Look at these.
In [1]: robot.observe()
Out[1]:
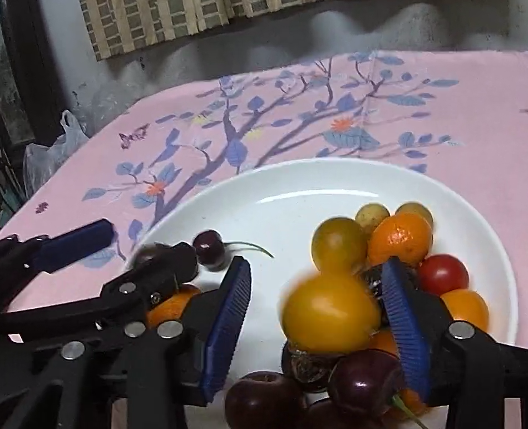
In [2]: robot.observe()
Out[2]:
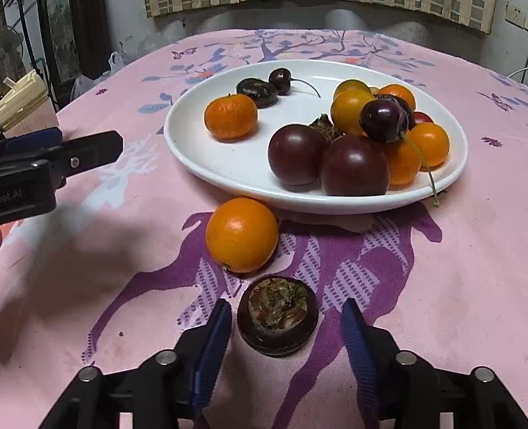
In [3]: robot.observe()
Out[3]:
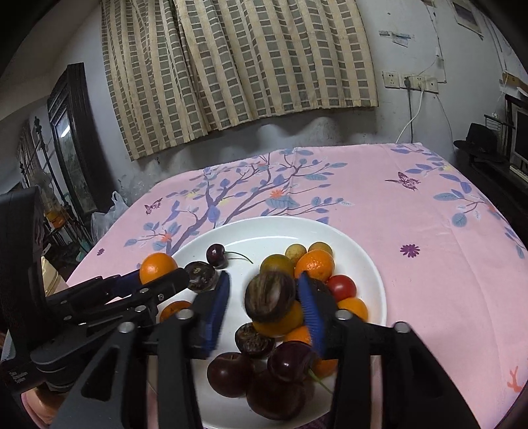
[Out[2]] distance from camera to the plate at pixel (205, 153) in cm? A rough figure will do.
21 centimeters
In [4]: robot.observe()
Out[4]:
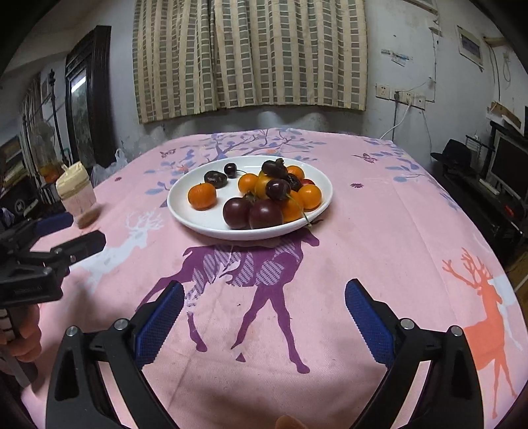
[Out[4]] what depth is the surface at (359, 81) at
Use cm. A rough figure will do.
73 centimeters
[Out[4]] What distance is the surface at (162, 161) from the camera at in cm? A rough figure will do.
53 centimeters
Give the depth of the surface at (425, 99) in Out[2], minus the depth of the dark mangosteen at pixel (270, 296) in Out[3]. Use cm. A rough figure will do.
10 centimeters
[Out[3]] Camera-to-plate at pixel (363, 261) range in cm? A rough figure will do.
19 centimeters
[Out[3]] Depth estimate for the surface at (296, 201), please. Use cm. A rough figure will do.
35 centimeters
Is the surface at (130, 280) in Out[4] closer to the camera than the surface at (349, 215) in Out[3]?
Yes
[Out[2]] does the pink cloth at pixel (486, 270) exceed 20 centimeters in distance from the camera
No
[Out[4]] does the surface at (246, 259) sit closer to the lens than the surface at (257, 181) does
Yes
